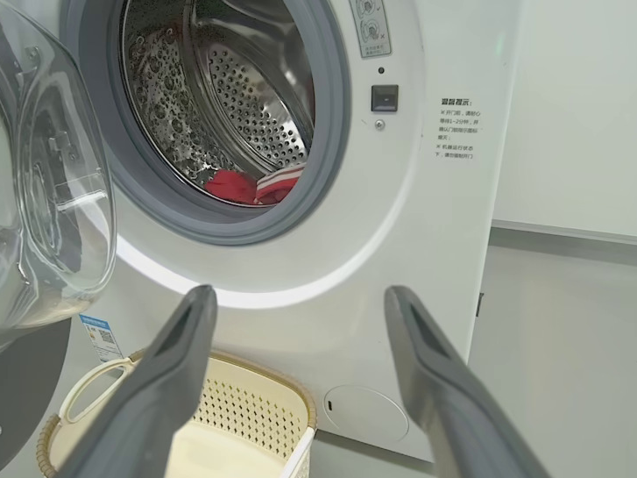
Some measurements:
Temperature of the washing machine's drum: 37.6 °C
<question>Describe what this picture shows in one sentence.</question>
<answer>A gripper is in front of an open white front-loading washing machine with red and white fabric in its drum and a cream-colored basket below it.</answer>
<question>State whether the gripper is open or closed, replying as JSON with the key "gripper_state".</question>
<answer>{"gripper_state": "open"}</answer>
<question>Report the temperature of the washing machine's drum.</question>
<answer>37.6 °C</answer>
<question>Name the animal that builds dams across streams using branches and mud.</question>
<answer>The beaver</answer>
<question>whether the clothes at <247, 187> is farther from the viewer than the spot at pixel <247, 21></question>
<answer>no</answer>
